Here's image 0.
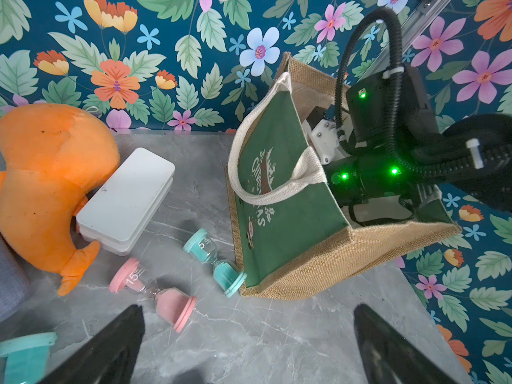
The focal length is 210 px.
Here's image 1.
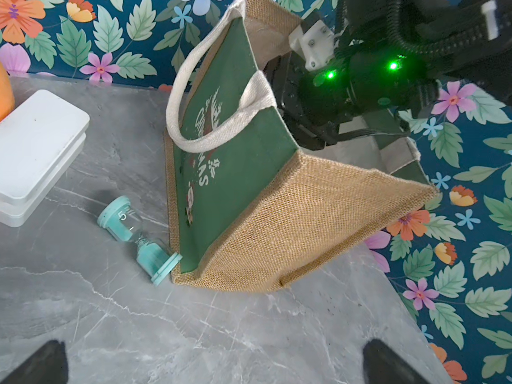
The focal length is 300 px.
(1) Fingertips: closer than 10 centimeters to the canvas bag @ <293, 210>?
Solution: No
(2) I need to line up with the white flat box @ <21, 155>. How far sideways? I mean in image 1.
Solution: 19.9 centimeters to the left
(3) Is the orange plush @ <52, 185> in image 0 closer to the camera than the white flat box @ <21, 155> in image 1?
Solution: Yes
